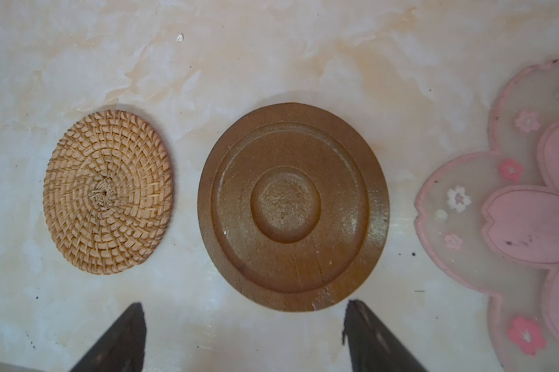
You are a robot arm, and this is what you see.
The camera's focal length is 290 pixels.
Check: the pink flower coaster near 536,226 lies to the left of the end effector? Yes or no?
no

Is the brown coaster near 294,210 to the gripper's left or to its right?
right

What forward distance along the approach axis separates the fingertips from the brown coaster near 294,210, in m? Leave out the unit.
0.075

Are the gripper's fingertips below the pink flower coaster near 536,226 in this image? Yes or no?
yes

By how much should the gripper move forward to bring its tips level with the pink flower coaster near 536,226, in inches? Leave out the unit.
2.0

